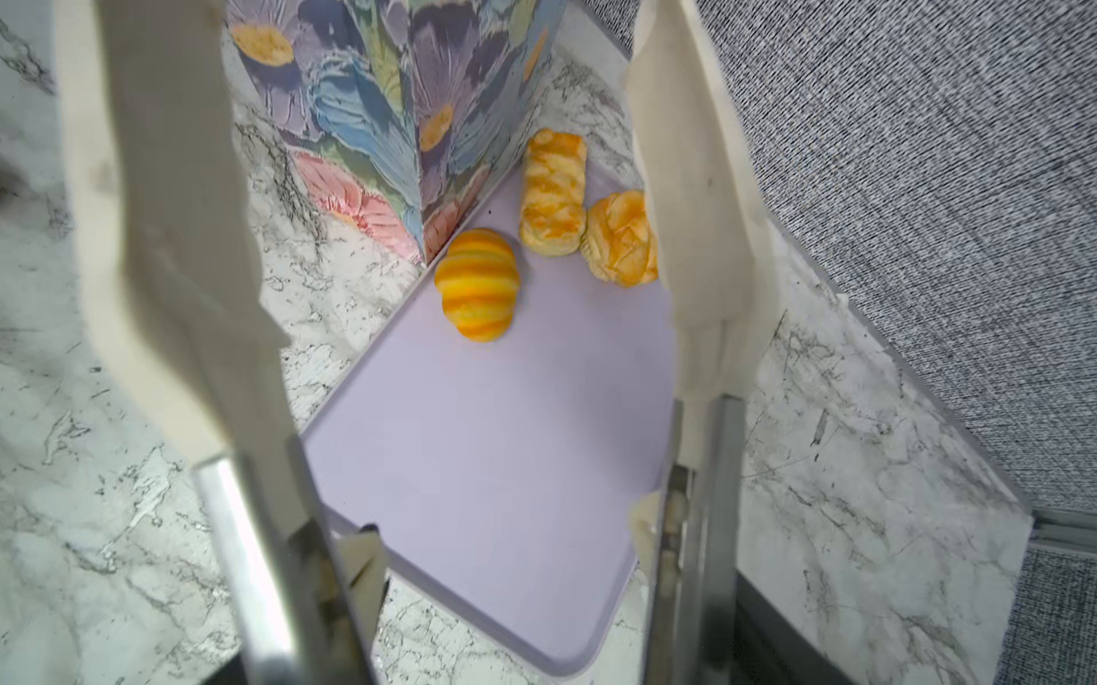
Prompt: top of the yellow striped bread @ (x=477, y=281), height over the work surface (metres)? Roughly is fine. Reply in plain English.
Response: Its top is 0.05 m up.

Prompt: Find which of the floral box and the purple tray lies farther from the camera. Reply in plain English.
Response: The purple tray is the more distant one.

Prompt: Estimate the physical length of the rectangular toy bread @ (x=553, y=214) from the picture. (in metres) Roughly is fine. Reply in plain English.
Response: Roughly 0.11 m.

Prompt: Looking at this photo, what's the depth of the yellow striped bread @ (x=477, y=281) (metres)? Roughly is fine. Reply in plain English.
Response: The camera is 0.30 m from the yellow striped bread @ (x=477, y=281).

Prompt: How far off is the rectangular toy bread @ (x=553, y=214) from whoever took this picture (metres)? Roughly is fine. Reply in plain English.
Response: The rectangular toy bread @ (x=553, y=214) sits about 0.33 m away.

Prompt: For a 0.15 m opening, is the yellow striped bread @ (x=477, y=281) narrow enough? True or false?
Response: True

